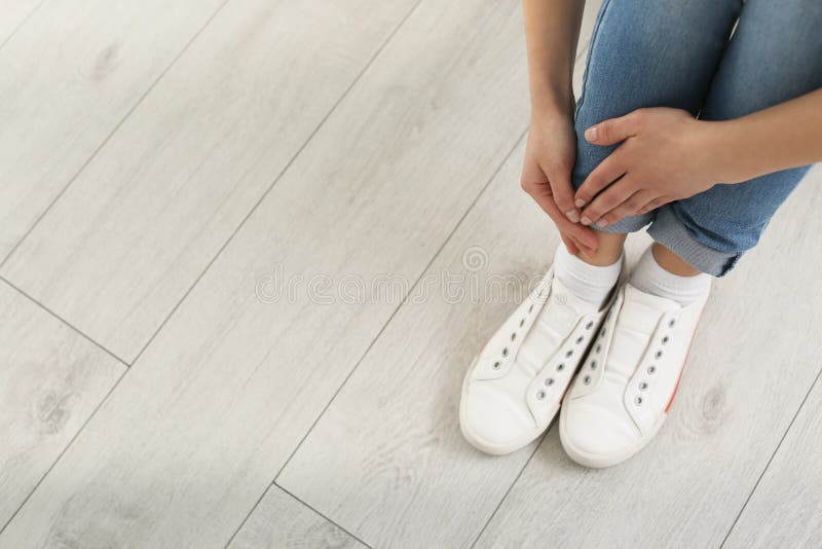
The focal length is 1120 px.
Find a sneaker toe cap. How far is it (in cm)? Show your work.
Location: (494, 419)
Edges: (463, 397), (527, 442)
Size in pixels = sqrt((527 - 463)**2 + (442 - 397)**2) = 78 px
True size ~ 7.7 cm
Distance = focal length * true size / size in pixels = 1120 * 7.7 / 78 = 110.6 cm
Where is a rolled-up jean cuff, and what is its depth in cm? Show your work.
Location: (689, 244)
Edges: (654, 220), (729, 270)
Size in pixels = sqrt((729 - 654)**2 + (270 - 220)**2) = 90 px
True size ~ 7.9 cm
Distance = focal length * true size / size in pixels = 1120 * 7.9 / 90 = 98.3 cm
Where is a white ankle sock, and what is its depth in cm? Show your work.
Location: (668, 281)
Edges: (633, 270), (707, 292)
Size in pixels = sqrt((707 - 633)**2 + (292 - 270)**2) = 77 px
True size ~ 7.5 cm
Distance = focal length * true size / size in pixels = 1120 * 7.5 / 77 = 109.1 cm
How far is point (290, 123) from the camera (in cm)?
126.9
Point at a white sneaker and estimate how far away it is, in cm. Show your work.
Location: (527, 368)
Edges: (476, 446), (624, 263)
Size in pixels = sqrt((624 - 476)**2 + (446 - 263)**2) = 235 px
True size ~ 23.5 cm
Distance = focal length * true size / size in pixels = 1120 * 23.5 / 235 = 112.0 cm
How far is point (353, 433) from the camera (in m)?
1.145
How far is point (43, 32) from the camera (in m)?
1.325
